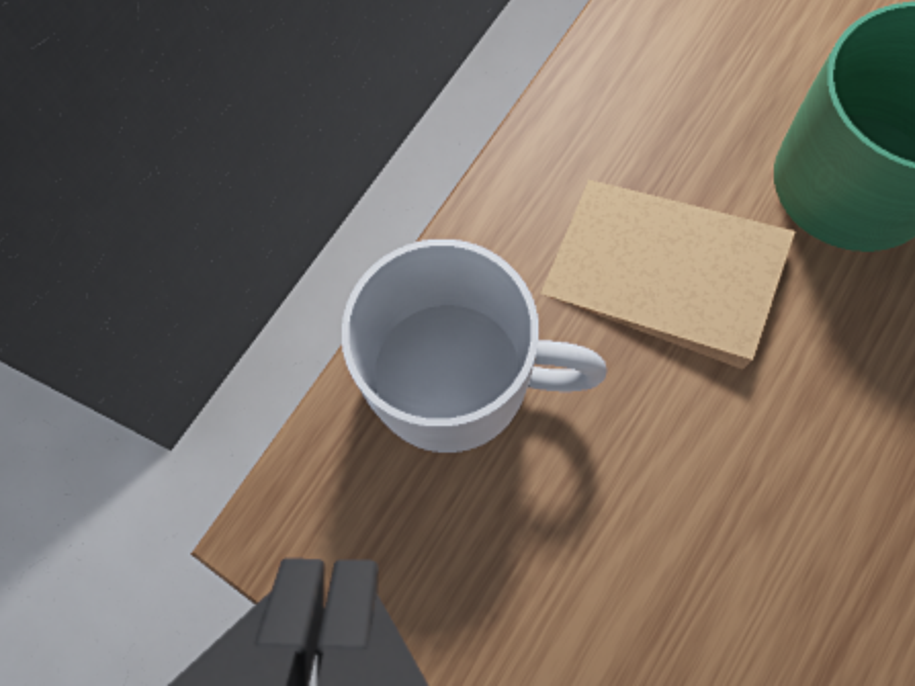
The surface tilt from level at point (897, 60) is 89°.
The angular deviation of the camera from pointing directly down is 18°.
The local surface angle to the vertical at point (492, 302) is 3°.
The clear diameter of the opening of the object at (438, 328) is 7 cm.
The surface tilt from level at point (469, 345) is 0°.
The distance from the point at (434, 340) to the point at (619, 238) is 11 cm.
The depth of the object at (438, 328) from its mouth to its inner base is 7 cm.
